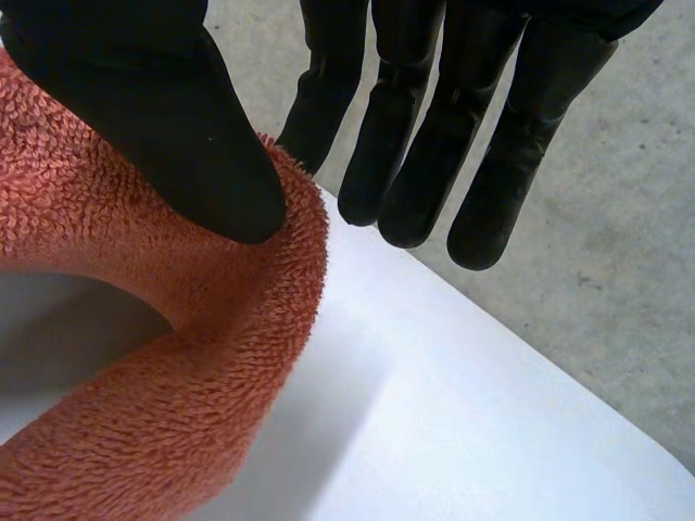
Measured in 3D, the distance from the point at [457, 230] to the point at [354, 137] is 50 centimeters.
Measured in 3D, the distance from the point at [608, 344] to the point at [677, 224] is 16 centimeters.
Measured in 3D, the distance from the point at [327, 181] to the point at [332, 86] is 48 centimeters.
The distance from the camera to the point at [457, 230] is 12 centimeters.
The camera is separated from the point at [598, 477] by 36 centimeters.
The z-distance from the camera to the point at [354, 137] is 59 centimeters.
